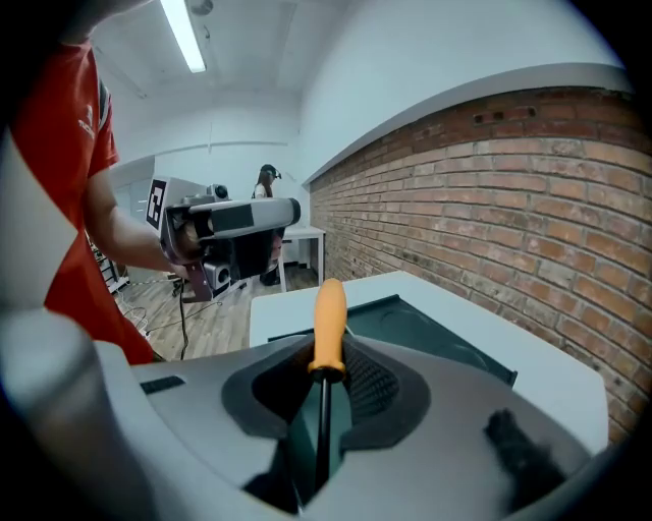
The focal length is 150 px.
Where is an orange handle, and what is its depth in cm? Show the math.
Position in the image: (331, 299)
Opposite edges: (314, 325), (345, 326)
Span in the image = √((345 − 314)² + (326 − 325)²) = 31 px
True span ≈ 2.3 cm
Distance = focal length × true span ÷ span in the image = 150 × 2.3 ÷ 31 = 11.1 cm
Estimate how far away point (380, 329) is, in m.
0.220
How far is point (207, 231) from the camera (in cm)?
13.2
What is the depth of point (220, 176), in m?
1.973
